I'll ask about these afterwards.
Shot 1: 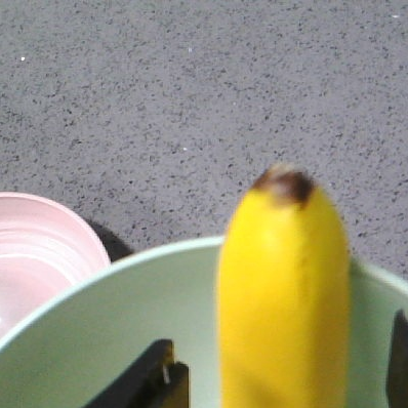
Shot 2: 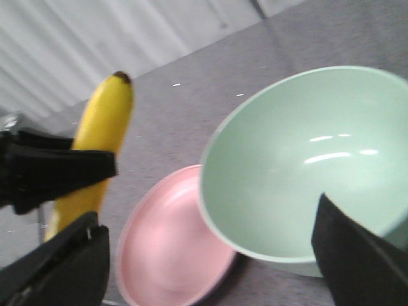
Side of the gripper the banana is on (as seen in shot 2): left
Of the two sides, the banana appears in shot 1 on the right.
